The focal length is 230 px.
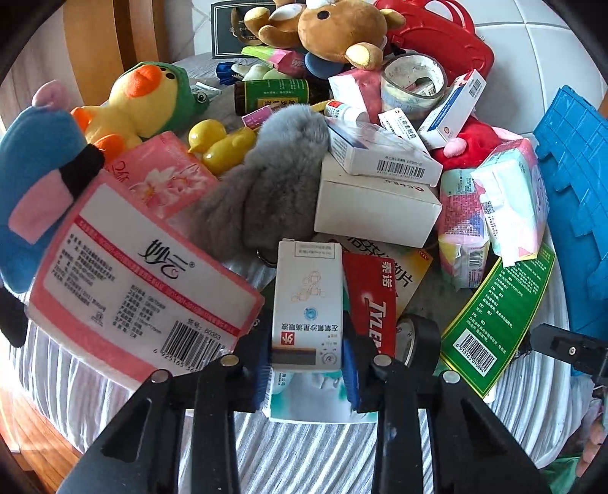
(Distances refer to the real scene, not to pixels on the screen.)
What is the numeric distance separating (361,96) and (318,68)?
0.264ft

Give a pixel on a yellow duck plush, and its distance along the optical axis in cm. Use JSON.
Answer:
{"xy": [141, 103], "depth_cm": 16.0}

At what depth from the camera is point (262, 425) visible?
0.411 feet

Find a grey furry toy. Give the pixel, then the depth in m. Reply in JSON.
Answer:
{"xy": [265, 182], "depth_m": 0.139}

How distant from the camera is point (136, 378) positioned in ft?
0.261

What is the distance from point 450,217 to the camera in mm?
147

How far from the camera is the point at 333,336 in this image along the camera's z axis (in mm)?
94

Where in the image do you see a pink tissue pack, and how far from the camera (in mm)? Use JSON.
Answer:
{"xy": [130, 289], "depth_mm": 83}

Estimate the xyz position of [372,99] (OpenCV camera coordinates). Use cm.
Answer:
(7.7, -17.5, 20.7)

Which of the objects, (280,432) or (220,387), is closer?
(220,387)

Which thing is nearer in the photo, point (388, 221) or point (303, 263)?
point (303, 263)

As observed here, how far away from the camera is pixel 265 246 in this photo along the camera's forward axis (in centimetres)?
15.5

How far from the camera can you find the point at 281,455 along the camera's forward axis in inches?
4.56

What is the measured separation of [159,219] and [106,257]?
0.108 ft

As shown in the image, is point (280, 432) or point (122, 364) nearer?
point (122, 364)

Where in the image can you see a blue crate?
(578,197)

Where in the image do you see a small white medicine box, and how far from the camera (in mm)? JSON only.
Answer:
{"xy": [307, 304], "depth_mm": 98}

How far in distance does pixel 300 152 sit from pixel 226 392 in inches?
5.43

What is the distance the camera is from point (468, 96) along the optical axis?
0.494ft

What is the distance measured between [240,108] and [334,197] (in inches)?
8.70

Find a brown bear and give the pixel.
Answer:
(333, 29)

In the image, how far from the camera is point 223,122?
24.8cm

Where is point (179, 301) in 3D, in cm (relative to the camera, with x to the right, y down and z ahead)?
(-5.8, 2.0, 9.7)
